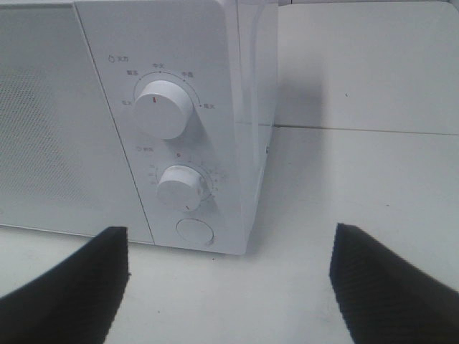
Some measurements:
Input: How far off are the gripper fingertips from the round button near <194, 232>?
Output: around 22.0 centimetres
